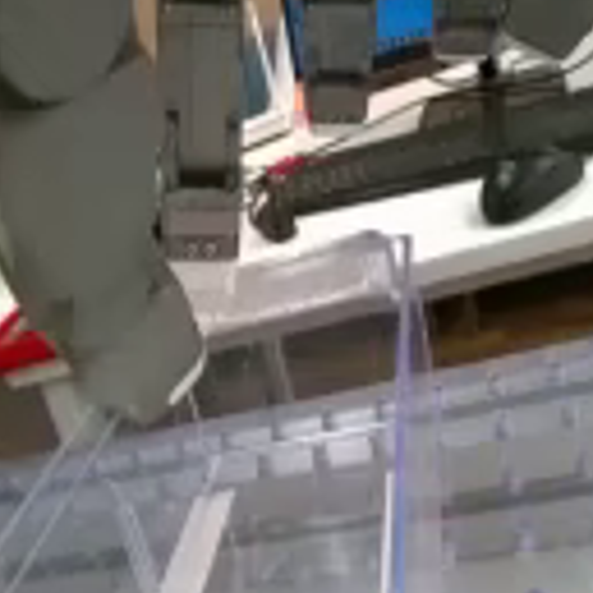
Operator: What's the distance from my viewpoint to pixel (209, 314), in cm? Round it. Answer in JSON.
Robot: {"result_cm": 26}
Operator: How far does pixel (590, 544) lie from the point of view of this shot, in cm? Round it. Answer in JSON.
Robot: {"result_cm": 19}
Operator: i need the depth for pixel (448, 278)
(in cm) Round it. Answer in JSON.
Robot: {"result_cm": 55}
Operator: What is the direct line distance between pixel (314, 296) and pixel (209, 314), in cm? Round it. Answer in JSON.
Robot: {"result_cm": 5}
